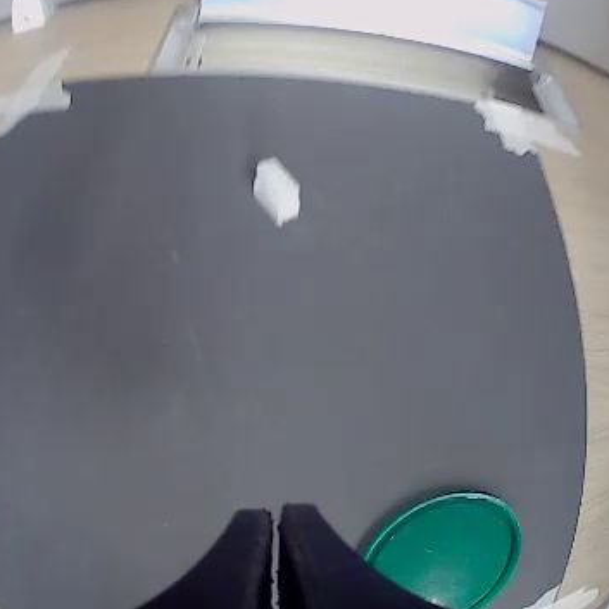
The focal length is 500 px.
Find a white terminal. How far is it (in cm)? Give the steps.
Pixel: (276, 192)
Edges: (256, 165), (297, 216)
Apparent size = √((297 - 256)² + (216 - 165)²) = 65 px
Real size ≈ 3.3 cm
Distance from the camera = focal length × real size / apparent size = 500 × 3.3 / 65 = 25.4 cm
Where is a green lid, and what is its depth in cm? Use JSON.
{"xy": [445, 547], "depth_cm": 17.5}
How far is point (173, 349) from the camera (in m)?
0.214
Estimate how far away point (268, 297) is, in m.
0.231
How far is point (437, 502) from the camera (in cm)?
18.5
